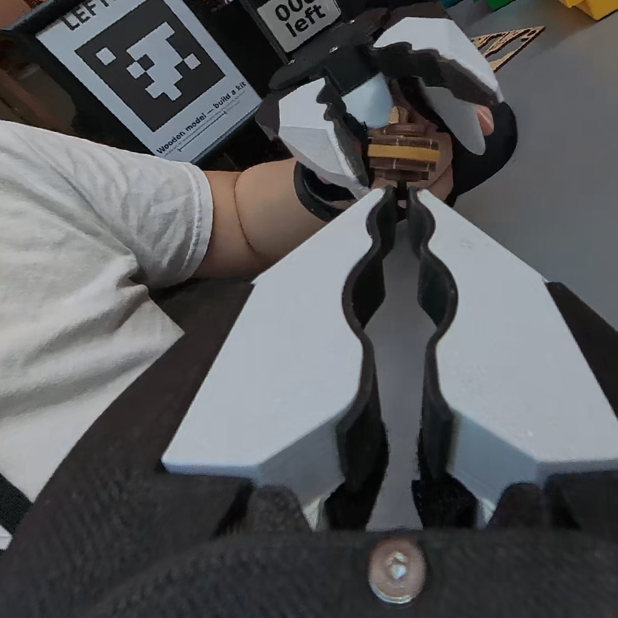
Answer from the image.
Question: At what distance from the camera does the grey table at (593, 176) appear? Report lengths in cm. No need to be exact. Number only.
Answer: 26

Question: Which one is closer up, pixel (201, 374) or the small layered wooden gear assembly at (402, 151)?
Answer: pixel (201, 374)

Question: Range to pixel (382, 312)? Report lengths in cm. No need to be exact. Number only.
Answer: 31

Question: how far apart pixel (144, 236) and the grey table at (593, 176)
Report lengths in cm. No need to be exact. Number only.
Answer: 36

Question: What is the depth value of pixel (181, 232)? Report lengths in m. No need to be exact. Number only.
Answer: 0.47

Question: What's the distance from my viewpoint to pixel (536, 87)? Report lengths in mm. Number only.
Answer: 377

